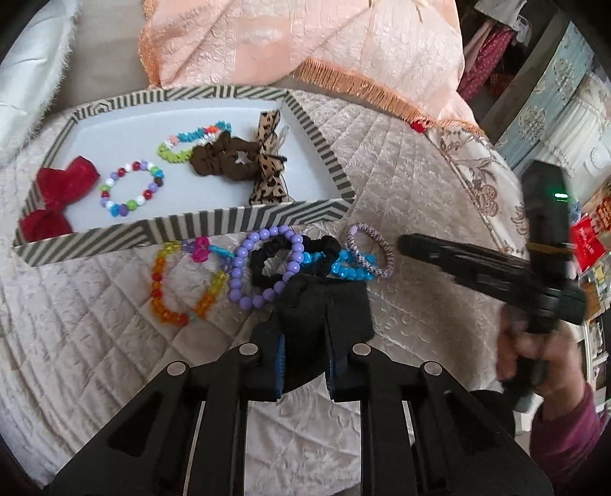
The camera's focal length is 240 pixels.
How much distance separates the camera from the striped tray near (183,225)?
(A) 0.327 m (B) 0.157 m
(B) 0.157 m
Checking: how far is pixel (293,351) from my camera right now?
(A) 0.102 m (B) 0.068 m
(A) 0.102 m
Work out how far the brown scrunchie near (225,162) is from the camera's viewpoint.
(A) 0.435 m (B) 0.045 m (C) 0.204 m (D) 0.095 m
(C) 0.204 m
How far is the striped tray near (183,225) away from the black scrunchie near (276,244)?
(A) 0.075 m (B) 0.023 m (C) 0.041 m
(A) 0.075 m
Work out how much farther pixel (183,153) lies from the camera than the leopard bow near (269,163) does.
(A) 0.082 m (B) 0.053 m (C) 0.126 m (D) 0.034 m
(D) 0.034 m
How far off is pixel (336,254) from whoever took this picture?
(A) 0.180 m (B) 0.125 m (C) 0.373 m (D) 0.259 m
(A) 0.180 m
the depth at the black scrunchie near (276,244)?
(A) 0.298 m (B) 0.470 m (C) 0.189 m
(C) 0.189 m
The brown scrunchie near (225,162) to the leopard bow near (269,163), how far?
(A) 0.017 m (B) 0.009 m (C) 0.031 m (D) 0.055 m
(D) 0.055 m
